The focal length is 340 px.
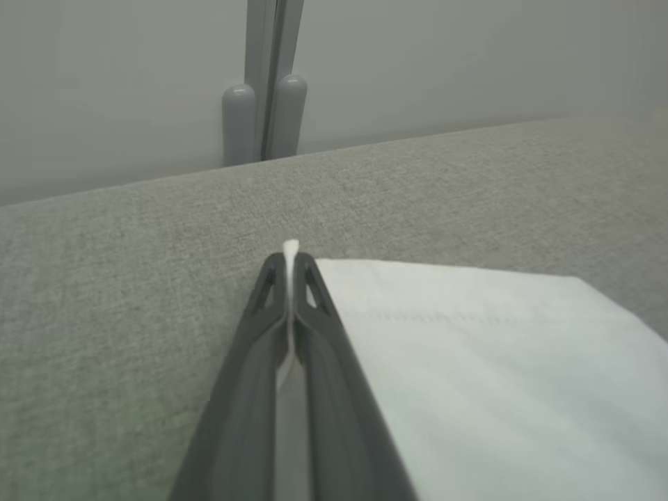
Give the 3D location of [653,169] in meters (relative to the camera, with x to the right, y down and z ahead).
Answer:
(0.178, -0.045, 0.201)

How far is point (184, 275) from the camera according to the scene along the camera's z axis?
108mm

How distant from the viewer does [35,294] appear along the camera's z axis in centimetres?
9.5

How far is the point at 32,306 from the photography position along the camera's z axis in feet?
0.30

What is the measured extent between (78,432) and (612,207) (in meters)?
0.22

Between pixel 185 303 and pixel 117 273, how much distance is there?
0.03m

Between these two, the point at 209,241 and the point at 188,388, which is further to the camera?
the point at 209,241

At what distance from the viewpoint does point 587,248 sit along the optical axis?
0.486 feet

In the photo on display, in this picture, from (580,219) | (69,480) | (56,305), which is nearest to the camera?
(69,480)

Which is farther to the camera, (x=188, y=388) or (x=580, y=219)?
(x=580, y=219)

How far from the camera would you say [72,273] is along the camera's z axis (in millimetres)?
101

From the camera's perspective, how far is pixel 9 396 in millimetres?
79

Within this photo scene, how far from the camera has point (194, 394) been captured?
3.47 inches

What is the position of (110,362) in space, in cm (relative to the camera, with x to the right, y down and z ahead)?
(-6.1, 3.1, 8.8)

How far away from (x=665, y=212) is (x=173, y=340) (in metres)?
0.22

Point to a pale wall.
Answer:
(28,91)

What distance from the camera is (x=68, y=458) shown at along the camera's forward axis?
0.244 feet

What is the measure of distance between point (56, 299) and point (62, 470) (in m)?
0.05
